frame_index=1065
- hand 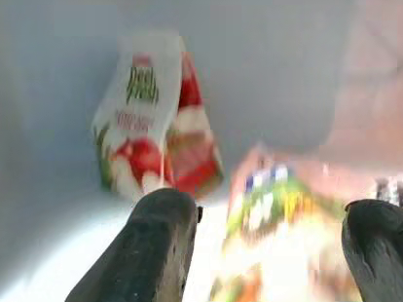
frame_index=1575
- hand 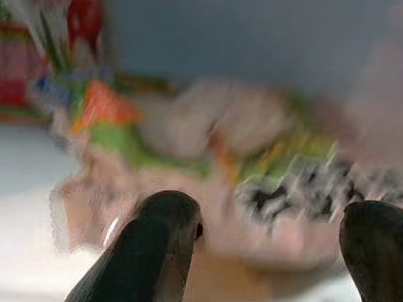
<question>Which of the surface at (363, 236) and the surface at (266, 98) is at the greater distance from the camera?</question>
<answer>The surface at (266, 98) is further.</answer>
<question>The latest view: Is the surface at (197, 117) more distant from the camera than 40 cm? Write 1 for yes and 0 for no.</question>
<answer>0</answer>
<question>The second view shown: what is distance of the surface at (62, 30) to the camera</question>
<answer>Estimated at 20.9 cm.</answer>
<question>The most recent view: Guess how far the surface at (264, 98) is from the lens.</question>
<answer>Maybe 20.7 cm.</answer>
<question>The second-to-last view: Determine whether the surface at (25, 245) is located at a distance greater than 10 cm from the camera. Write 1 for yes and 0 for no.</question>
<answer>1</answer>
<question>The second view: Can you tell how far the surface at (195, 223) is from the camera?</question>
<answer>9.6 cm.</answer>
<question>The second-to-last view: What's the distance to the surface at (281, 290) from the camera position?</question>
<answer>Roughly 15.6 cm.</answer>
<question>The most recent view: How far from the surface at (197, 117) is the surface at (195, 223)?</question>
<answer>Approximately 9.2 cm.</answer>
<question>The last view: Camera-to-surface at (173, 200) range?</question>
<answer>Around 8.7 cm.</answer>
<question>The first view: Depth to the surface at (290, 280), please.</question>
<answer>Approximately 15.9 cm.</answer>
